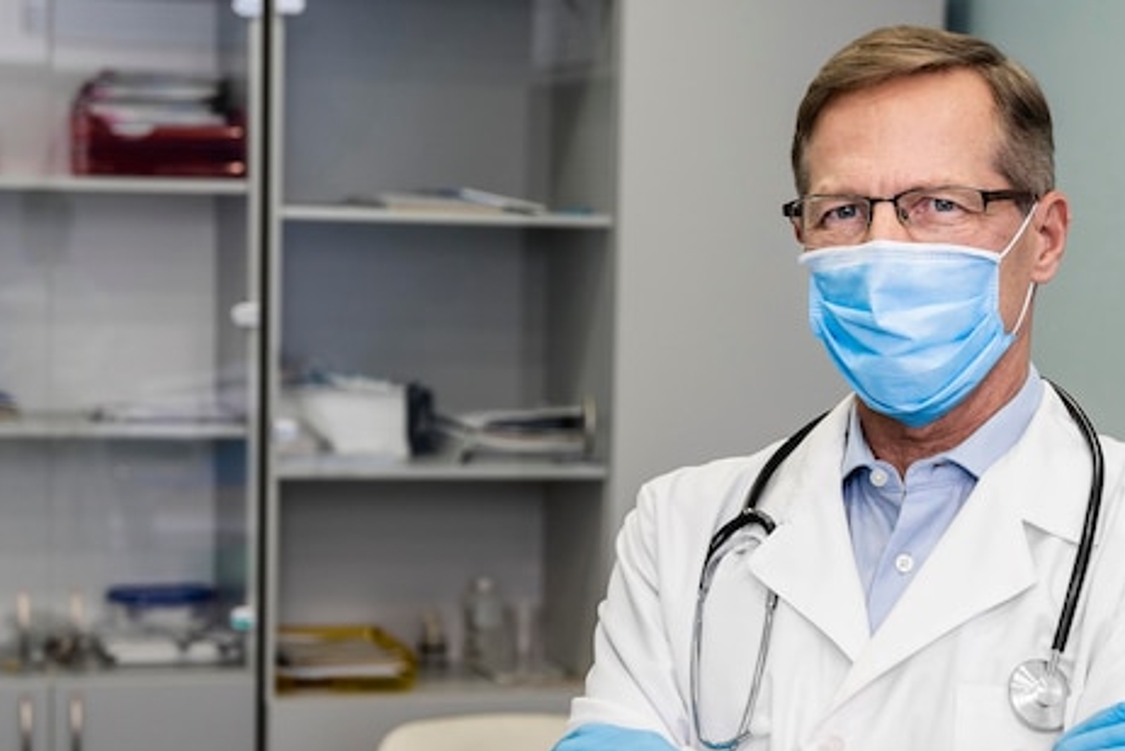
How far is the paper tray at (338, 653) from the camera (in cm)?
401.6
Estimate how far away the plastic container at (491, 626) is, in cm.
432.4
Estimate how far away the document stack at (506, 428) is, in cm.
405.9
